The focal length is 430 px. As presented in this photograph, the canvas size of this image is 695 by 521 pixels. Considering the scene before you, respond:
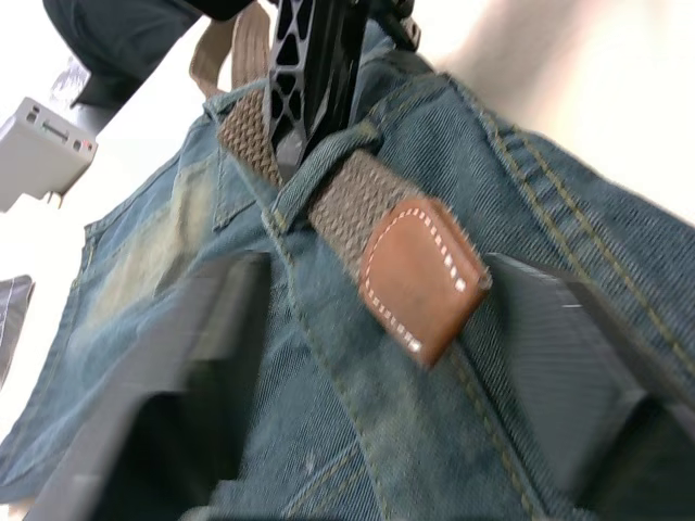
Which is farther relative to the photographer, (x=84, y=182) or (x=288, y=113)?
(x=84, y=182)

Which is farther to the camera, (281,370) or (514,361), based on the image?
(281,370)

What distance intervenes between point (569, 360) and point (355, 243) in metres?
0.07

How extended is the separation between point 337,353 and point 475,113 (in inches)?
3.51

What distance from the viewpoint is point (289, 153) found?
0.16 metres

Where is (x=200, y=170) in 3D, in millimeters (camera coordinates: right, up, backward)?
(-105, 64, -313)

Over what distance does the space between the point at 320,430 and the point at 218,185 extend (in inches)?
7.61

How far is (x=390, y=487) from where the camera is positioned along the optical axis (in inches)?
4.34

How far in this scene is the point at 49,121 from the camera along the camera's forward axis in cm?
59.8

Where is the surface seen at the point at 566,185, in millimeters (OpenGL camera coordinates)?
(58, 19, -111)

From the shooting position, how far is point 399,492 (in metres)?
0.11

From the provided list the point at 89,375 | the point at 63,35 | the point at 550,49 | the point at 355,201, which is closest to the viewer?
the point at 355,201

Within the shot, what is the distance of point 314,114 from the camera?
0.503 feet

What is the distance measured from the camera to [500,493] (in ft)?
0.30

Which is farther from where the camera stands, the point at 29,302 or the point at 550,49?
the point at 29,302

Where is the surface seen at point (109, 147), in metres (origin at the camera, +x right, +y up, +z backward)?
(-0.339, 0.162, -0.615)

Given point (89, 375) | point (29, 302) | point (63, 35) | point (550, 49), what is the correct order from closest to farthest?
point (550, 49) < point (89, 375) < point (29, 302) < point (63, 35)

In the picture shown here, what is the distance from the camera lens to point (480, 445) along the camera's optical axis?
0.10 m

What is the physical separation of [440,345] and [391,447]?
0.04 meters

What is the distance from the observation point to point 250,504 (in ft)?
0.48

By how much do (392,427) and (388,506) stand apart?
0.76 inches

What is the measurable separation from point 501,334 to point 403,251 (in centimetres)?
3.4

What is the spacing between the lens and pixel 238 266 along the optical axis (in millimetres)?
95
